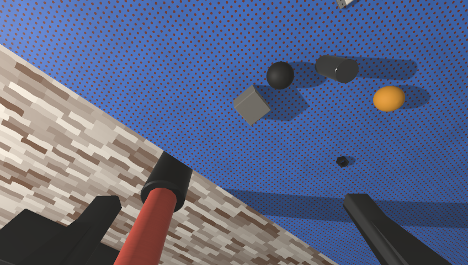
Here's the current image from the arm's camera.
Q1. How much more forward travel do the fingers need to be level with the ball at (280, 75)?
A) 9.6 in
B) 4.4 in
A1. A) 9.6 in

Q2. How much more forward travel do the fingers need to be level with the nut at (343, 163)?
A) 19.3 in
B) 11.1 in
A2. B) 11.1 in

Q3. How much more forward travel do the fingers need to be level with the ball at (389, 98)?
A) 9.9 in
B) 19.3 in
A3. A) 9.9 in

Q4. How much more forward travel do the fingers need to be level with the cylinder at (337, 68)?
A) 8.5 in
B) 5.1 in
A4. A) 8.5 in

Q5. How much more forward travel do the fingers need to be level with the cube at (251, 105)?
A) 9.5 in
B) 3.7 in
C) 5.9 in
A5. A) 9.5 in

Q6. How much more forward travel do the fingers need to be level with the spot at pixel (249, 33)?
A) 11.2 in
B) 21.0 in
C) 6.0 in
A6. A) 11.2 in

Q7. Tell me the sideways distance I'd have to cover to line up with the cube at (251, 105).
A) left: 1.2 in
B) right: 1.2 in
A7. B) right: 1.2 in

